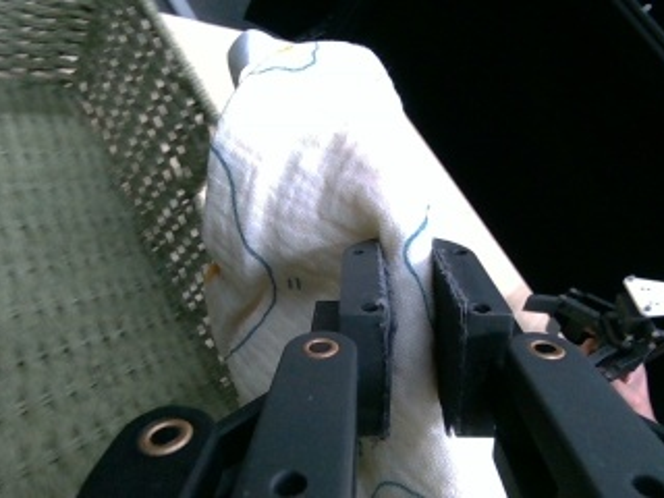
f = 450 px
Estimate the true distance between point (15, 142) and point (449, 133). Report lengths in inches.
Straight line: 35.2in.
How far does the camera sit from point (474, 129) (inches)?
Approximately 39.2in.
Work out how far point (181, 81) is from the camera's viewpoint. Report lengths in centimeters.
Looks like 24.6cm.
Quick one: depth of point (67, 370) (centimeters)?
23.8cm, roughly.
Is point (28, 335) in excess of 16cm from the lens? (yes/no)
yes
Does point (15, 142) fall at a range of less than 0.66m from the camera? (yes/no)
yes
